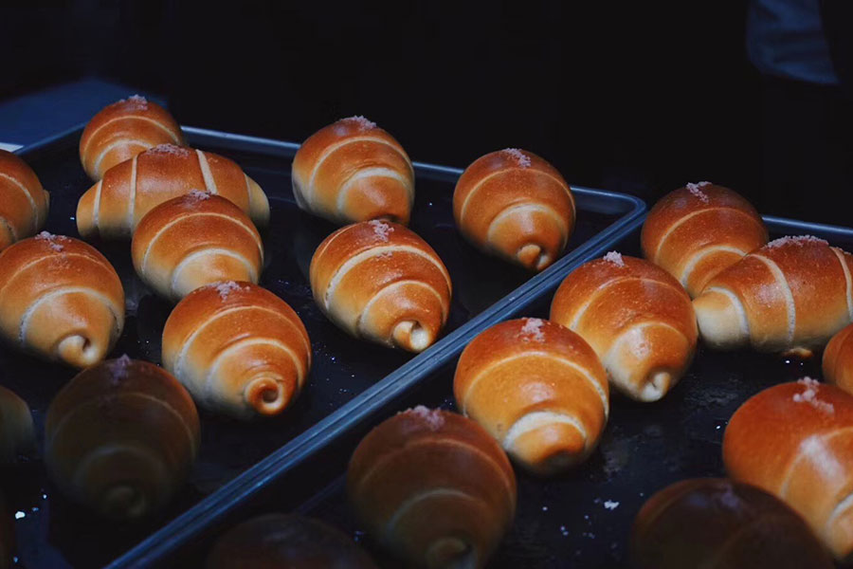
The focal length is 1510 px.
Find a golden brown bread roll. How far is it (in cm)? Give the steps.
Location: (164, 186)
Opposite edges: (77, 205), (251, 178)
Size in the image = sqrt((251 - 77)^2 + (205 - 178)^2) = 176 px
Real size ≈ 11.3 cm
Distance from the camera = focal length * real size / size in the image = 1510 * 11.3 / 176 = 96.9 cm
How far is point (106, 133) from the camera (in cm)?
104.4
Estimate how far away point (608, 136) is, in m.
1.26
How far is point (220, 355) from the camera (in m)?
0.79
